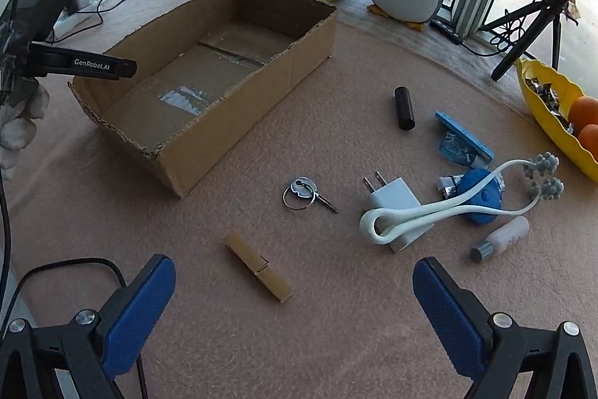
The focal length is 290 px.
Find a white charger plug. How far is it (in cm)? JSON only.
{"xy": [400, 199], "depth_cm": 20.2}
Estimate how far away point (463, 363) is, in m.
0.060
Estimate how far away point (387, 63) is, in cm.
33.3
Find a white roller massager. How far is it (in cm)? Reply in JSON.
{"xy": [435, 209], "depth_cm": 18.7}
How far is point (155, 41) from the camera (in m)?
0.281
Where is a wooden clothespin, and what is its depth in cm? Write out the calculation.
Position in the image: (258, 273)
Edges: (228, 234), (289, 297)
Size in the image = √((289 − 228)² + (297 − 234)²) = 88 px
Real size ≈ 6.0 cm
Distance = focal length × real size / size in the image = 290 × 6.0 / 88 = 19.8 cm
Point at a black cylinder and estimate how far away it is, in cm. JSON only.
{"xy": [405, 109], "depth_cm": 26.8}
